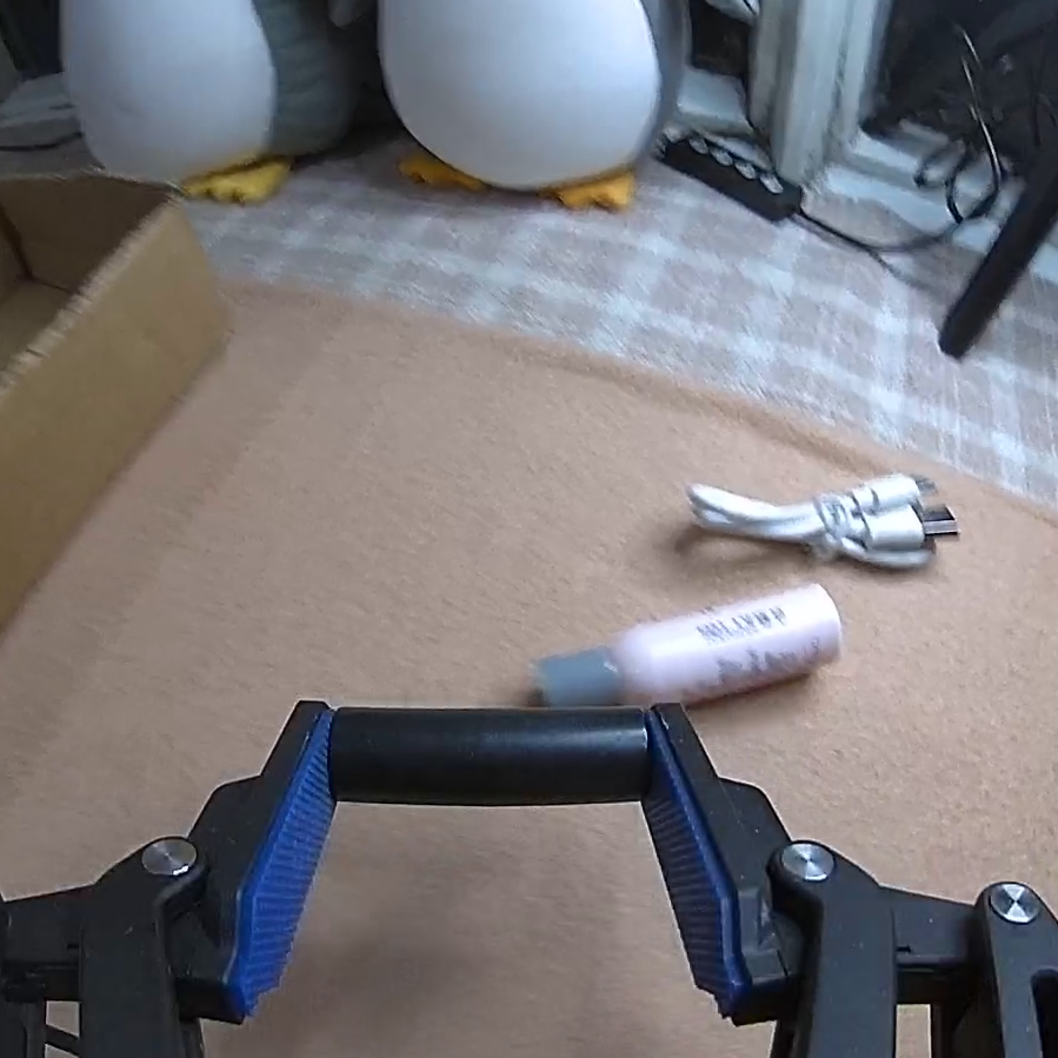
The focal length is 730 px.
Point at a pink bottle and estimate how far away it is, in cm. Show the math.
Position in the image: (699, 657)
Opposite edges: (679, 615), (700, 704)
Size in the image = sqrt((700 - 679)^2 + (704 - 615)^2) = 91 px
True size ≈ 2.1 cm
Depth = focal length * true size / size in the image = 730 * 2.1 / 91 = 16.8 cm
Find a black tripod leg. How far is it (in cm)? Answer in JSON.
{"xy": [1047, 184], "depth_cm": 16.8}
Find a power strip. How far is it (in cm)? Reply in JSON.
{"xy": [729, 172], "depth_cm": 27.6}
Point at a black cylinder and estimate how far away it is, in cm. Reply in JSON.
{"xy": [491, 760], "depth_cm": 11.0}
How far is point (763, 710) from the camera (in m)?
0.17
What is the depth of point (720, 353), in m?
0.23
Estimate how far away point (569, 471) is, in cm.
20.9
